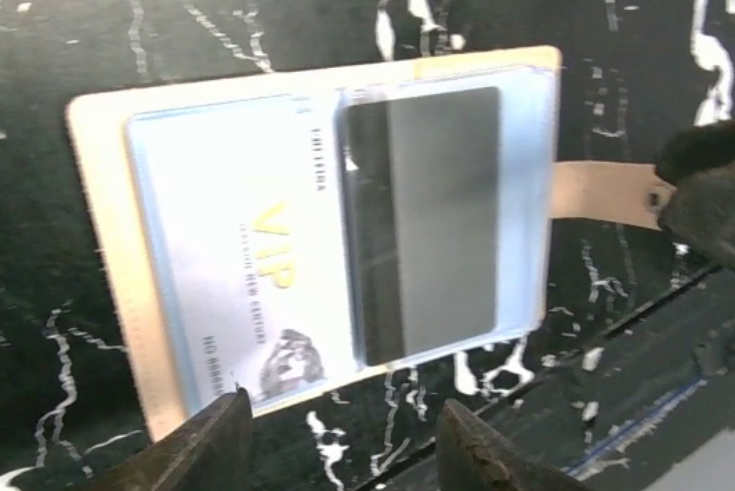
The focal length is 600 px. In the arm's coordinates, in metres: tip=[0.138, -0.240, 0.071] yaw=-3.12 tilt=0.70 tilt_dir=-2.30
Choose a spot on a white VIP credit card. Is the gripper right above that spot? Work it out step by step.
White VIP credit card: at (235, 168)
Spot straight below the gripper: (264, 341)
Gap right in the picture ≈ -0.006 m
Gap up in the picture ≈ 0.053 m
Picture right, in the arm's axes = (cos(yaw), sin(yaw)) = (cos(-3.12), sin(-3.12)) = (-1.000, -0.022)
Picture up, in the arm's axes = (-sin(yaw), cos(yaw)) = (0.022, -1.000)
Move = gap right × picture right + gap up × picture up = -0.006 × (-1.000, -0.022) + 0.053 × (0.022, -1.000) = (0.007, -0.053) m
Target = tip + move = (0.138, -0.240) + (0.007, -0.053) = (0.145, -0.293) m
Length of the move = √(0.007² + (-0.053)²) = 0.053 m
Lined up (within 0.02 m)? 0.053 ≥ 0.02, so no
